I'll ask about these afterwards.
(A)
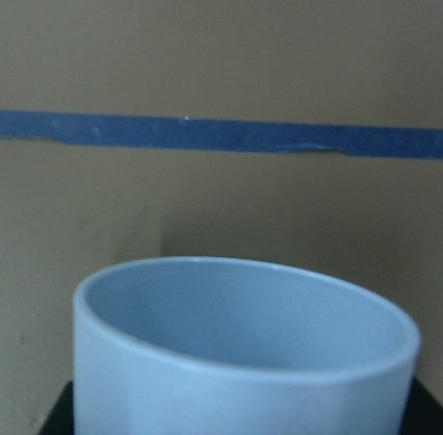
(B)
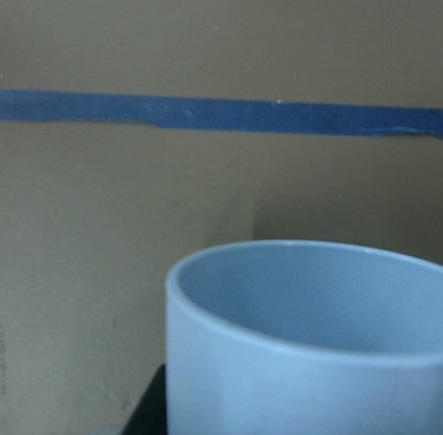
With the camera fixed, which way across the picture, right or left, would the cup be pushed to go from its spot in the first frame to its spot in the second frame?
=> Right
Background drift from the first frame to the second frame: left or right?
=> Right
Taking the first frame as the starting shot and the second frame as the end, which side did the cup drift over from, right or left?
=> Left
